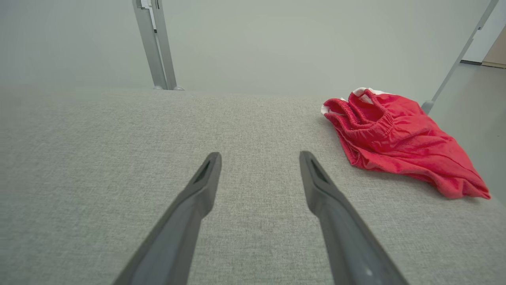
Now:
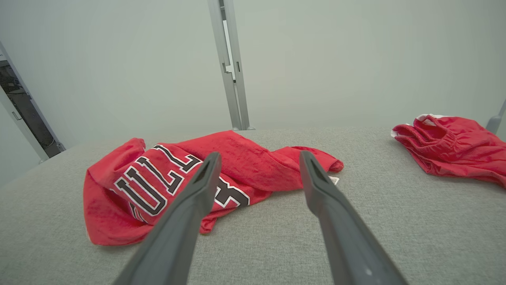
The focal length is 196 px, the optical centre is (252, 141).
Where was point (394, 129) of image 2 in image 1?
[326, 103]
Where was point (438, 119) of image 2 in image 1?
[377, 96]
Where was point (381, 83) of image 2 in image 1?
[328, 51]
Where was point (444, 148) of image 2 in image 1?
[377, 135]
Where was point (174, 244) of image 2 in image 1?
on the gripper
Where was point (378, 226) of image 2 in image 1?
[268, 252]
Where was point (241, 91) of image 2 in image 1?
[163, 40]
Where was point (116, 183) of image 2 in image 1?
out of view
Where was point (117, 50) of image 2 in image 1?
out of view
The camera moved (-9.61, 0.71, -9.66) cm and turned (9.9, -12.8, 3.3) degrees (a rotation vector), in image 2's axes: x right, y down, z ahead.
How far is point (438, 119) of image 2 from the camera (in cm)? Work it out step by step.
Match in image 1: (377, 96)
Lens distortion: too large to triangulate
Estimated depth ~ 32.6 cm
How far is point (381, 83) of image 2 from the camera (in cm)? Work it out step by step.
Match in image 1: (328, 51)
Lens distortion: small
Corrected for the turn = (328, 51) rotated by (-9.9, 12.8, -3.3) degrees = (372, 76)
Parallax in x = 372 - 381 = -9 px, too small to triangulate
Estimated depth ~ 68.2 cm
